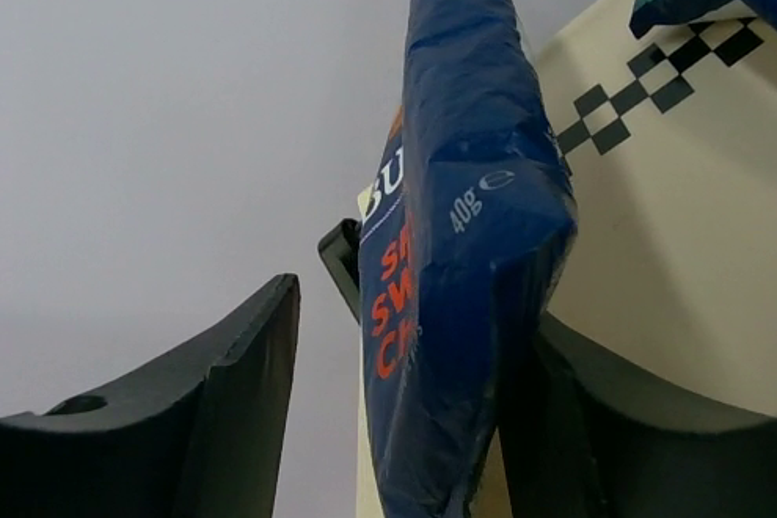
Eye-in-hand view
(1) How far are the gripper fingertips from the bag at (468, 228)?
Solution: 70 millimetres.
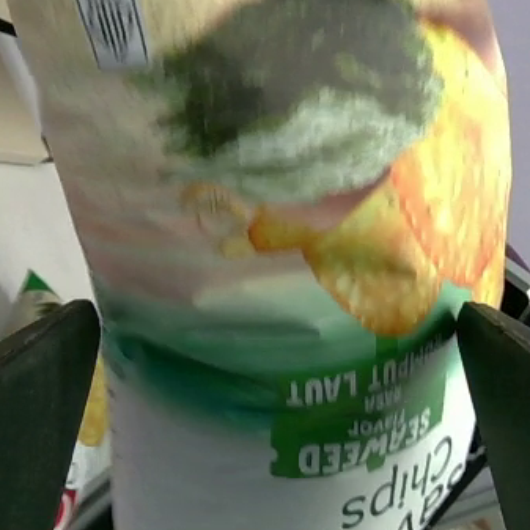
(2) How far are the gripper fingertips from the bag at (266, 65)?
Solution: 62 millimetres.
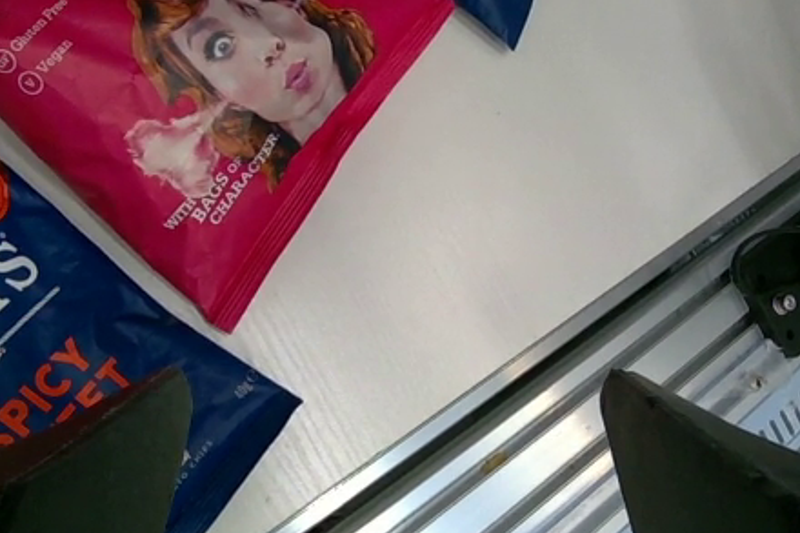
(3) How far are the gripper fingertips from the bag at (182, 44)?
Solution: 194 millimetres.
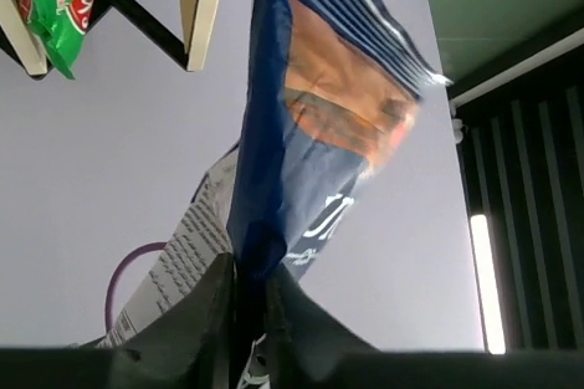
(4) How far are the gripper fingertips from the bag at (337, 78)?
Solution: 62 millimetres.
